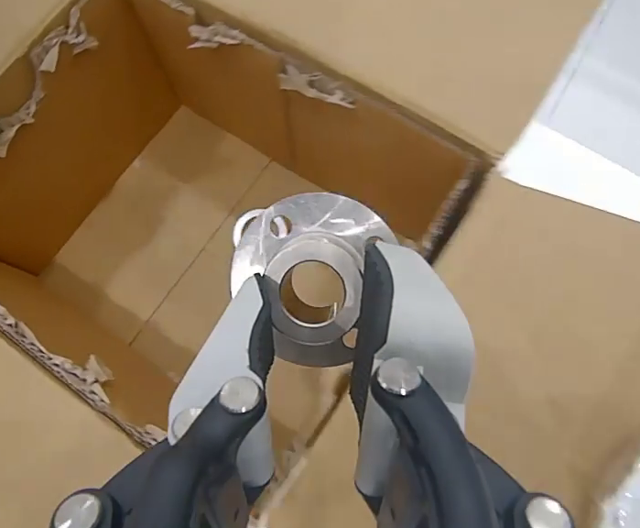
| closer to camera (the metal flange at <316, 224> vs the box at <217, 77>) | the metal flange |
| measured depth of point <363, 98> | 27.1 cm |
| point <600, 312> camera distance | 20.7 cm |
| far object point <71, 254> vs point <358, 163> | point <71, 254> |
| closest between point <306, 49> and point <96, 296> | point <306, 49> |
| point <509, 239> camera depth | 23.8 cm |
